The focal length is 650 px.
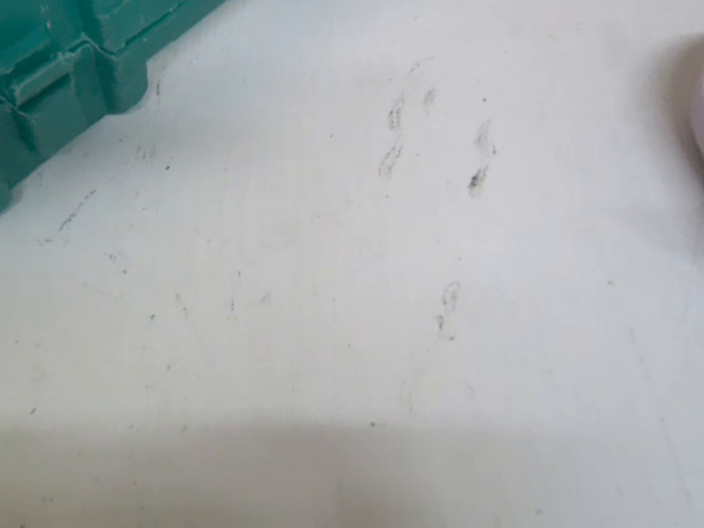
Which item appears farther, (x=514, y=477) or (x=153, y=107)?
(x=153, y=107)

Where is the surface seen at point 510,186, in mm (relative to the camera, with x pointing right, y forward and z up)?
(42, 188, 20)

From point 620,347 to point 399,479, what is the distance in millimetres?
63

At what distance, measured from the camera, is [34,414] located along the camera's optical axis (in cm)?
14.1

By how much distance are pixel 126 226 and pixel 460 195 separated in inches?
3.57

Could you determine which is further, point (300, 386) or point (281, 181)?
point (281, 181)

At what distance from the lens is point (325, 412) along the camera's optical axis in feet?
0.49

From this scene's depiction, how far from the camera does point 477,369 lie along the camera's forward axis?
161 millimetres

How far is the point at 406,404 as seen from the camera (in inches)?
6.09

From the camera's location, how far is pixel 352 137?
18.9 centimetres

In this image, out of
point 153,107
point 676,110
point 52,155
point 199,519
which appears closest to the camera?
point 199,519

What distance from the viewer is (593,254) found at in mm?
181

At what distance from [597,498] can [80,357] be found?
0.392 feet

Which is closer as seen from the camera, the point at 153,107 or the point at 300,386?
the point at 300,386

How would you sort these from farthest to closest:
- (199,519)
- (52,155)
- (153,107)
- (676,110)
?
1. (676,110)
2. (153,107)
3. (52,155)
4. (199,519)

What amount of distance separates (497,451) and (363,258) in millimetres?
53

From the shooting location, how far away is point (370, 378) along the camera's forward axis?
15.6 centimetres

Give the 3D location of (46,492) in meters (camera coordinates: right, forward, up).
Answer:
(-0.066, 0.134, -0.046)

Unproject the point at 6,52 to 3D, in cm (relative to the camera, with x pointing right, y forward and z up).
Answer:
(-7.8, 13.5, 4.4)

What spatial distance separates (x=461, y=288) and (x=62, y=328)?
3.92 inches

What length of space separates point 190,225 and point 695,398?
12.7 centimetres

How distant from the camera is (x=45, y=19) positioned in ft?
0.46

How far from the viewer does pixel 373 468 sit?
0.15 metres
